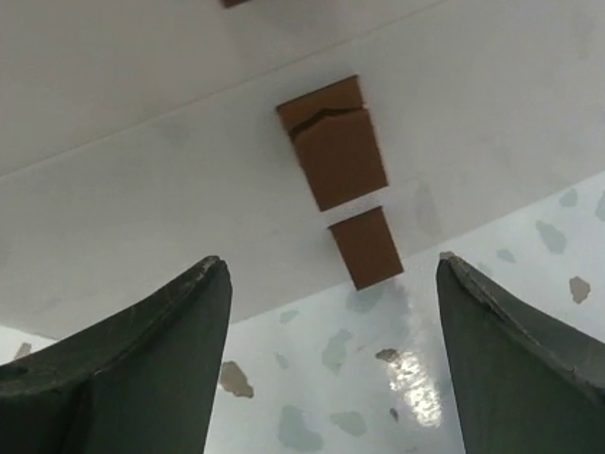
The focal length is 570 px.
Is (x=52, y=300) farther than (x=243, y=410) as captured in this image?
No

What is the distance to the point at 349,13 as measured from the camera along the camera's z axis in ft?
0.353

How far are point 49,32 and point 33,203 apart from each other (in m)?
0.050

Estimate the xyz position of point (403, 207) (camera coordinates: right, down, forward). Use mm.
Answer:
(36, -7, 201)

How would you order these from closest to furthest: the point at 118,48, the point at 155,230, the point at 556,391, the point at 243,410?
1. the point at 556,391
2. the point at 118,48
3. the point at 155,230
4. the point at 243,410

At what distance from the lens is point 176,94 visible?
11.3 centimetres

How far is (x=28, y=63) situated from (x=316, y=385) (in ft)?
0.595

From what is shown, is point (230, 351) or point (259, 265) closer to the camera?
point (259, 265)

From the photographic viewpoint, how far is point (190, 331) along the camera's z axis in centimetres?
11.2

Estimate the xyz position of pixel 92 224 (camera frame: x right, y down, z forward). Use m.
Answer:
(-0.052, -0.001, 0.144)

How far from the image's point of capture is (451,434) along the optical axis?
22.4 centimetres

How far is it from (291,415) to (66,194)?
0.147m

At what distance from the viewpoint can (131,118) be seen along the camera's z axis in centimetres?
11.5

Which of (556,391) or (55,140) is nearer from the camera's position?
(556,391)

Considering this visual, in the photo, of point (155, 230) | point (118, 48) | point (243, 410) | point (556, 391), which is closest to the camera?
point (556, 391)

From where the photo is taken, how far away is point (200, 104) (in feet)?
0.386

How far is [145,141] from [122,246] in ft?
0.154

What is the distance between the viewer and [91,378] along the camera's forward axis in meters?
0.075

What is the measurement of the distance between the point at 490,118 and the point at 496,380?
0.305ft

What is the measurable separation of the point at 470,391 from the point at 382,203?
89 mm

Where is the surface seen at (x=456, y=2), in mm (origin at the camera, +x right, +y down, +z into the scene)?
(32, -47, 114)

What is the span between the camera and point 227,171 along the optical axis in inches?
5.62

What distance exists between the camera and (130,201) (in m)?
0.141
